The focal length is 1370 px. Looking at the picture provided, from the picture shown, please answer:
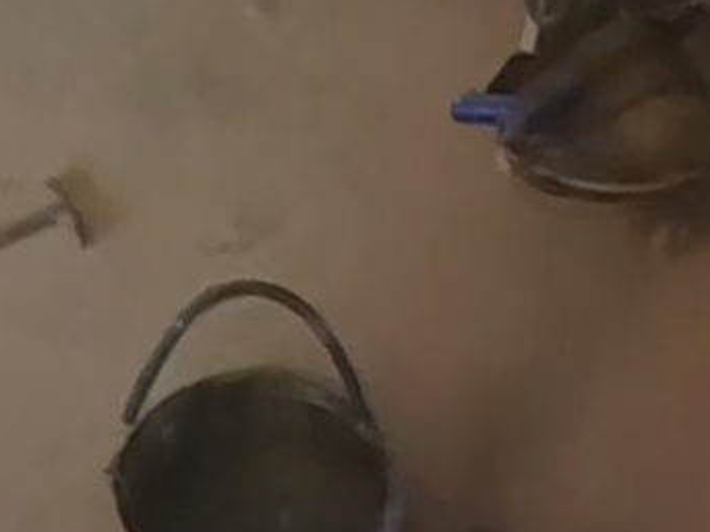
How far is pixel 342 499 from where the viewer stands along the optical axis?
139.2 centimetres

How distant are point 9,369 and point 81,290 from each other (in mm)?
159

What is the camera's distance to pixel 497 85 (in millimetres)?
2099

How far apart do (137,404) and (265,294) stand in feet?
0.58

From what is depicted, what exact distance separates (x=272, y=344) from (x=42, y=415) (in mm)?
553

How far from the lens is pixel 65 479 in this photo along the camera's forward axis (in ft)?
5.87

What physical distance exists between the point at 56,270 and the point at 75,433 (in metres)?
0.26

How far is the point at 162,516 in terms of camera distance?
1.34 meters

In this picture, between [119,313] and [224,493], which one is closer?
[224,493]

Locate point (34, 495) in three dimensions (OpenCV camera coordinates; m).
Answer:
(-0.401, 0.291, 1.779)

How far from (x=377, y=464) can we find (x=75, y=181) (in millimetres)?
840

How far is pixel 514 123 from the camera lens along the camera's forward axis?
2.01 metres

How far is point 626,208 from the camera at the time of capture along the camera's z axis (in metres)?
1.94

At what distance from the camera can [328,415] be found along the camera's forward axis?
4.627 feet

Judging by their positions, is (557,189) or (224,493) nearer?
(224,493)

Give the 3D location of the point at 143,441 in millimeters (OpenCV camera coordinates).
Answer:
(-208, 175, 1390)

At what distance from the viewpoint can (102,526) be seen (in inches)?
69.70

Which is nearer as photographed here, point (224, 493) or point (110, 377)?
point (224, 493)

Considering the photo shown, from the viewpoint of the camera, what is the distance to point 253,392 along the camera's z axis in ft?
4.60

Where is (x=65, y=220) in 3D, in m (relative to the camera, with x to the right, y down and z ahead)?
(-0.409, -0.063, 2.035)

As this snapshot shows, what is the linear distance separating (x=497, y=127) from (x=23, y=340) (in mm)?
727
